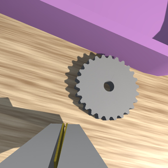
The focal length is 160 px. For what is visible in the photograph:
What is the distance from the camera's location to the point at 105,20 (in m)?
0.09

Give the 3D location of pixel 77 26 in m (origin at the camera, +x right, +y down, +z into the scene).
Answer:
(-0.004, -0.035, 0.097)

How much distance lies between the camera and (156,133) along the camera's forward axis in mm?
117

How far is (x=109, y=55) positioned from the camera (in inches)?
4.64

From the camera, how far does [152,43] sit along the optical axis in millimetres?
97

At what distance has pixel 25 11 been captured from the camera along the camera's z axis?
0.324 ft

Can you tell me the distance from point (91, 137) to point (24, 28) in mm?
87

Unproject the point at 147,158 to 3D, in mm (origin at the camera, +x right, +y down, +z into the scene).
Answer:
(43, 51, 111)

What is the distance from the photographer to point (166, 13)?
0.466 ft

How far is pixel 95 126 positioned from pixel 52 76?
4.4cm

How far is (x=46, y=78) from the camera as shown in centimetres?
10.7

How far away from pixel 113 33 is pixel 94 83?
33mm

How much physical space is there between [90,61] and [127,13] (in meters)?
0.06

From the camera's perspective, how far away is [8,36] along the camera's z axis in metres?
0.11

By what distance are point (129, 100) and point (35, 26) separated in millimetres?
82

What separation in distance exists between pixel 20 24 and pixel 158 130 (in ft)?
0.40

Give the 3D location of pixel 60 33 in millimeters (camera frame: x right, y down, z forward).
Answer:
(-16, -35, 110)

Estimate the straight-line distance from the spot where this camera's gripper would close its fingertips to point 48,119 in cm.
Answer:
1.3

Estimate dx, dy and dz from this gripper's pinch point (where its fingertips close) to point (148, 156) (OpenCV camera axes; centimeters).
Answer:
(5.5, 2.4, 1.5)

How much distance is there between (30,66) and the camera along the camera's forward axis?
4.19 inches
